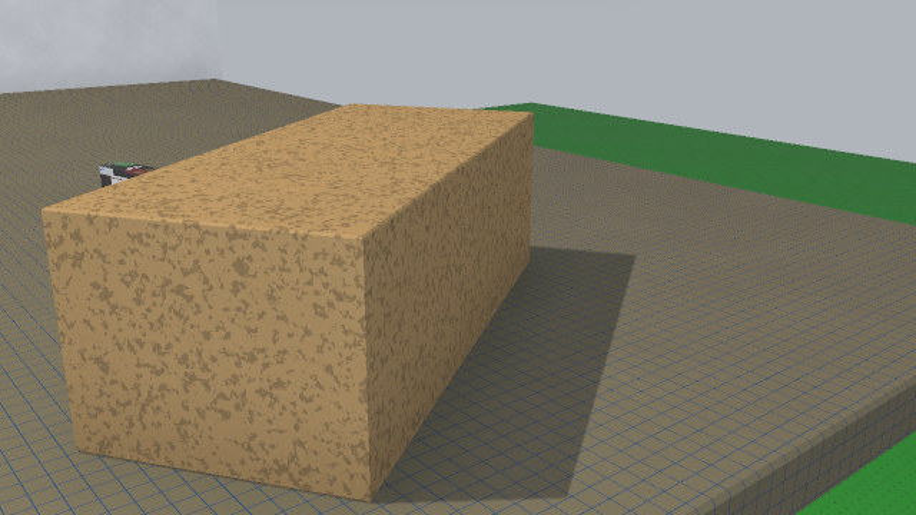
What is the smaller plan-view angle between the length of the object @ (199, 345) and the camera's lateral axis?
74 deg.

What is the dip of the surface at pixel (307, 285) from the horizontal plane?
90 deg.

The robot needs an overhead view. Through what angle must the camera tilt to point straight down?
72 deg.

